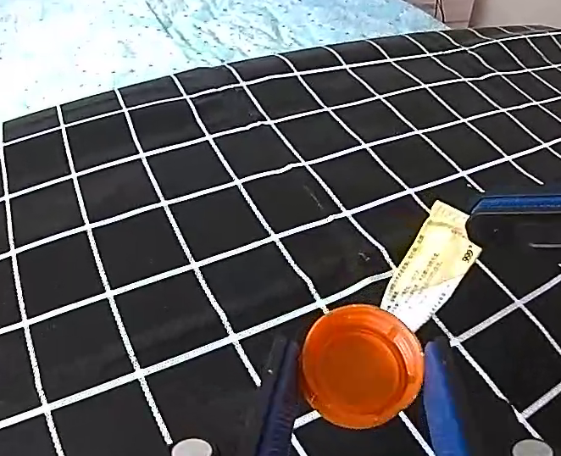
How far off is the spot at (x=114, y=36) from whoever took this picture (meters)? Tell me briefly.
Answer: Along the camera's viewing axis, the spot at (x=114, y=36) is 1.099 meters out.
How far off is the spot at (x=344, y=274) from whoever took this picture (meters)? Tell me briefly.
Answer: Along the camera's viewing axis, the spot at (x=344, y=274) is 0.271 meters out.
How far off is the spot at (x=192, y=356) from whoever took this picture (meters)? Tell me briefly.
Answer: Along the camera's viewing axis, the spot at (x=192, y=356) is 0.232 meters out.
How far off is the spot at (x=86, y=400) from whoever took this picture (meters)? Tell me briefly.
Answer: Along the camera's viewing axis, the spot at (x=86, y=400) is 0.212 meters out.
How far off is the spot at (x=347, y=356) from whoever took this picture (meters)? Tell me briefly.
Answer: Along the camera's viewing axis, the spot at (x=347, y=356) is 0.120 meters out.
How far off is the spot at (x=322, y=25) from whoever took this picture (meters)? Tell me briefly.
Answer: Along the camera's viewing axis, the spot at (x=322, y=25) is 1.172 meters out.
